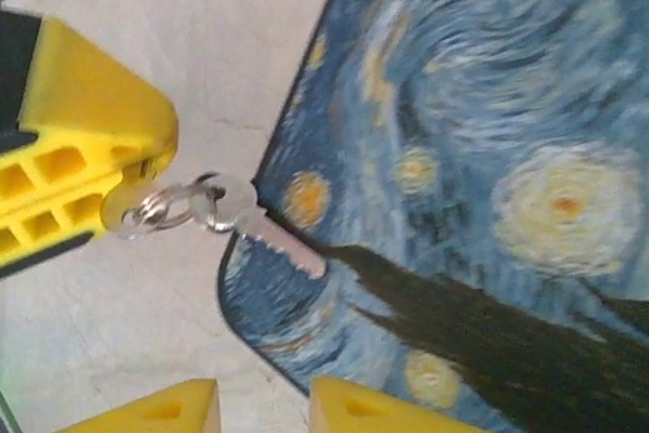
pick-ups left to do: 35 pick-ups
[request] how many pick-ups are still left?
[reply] there are 35 pick-ups left to do.
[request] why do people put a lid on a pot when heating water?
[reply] a lid keeps the heat in so the water boils faster.
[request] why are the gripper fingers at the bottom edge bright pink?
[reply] they aren't pink, the fingers at the bottom edge are yellow.
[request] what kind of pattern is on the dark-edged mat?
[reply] it has a painted-looking night sky with swirls and glowing round stars.
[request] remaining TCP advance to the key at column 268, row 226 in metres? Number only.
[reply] 0.054
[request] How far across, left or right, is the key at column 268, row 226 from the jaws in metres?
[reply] right: 0.002
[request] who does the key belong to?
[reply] i can't tell from the photo who owns the key.
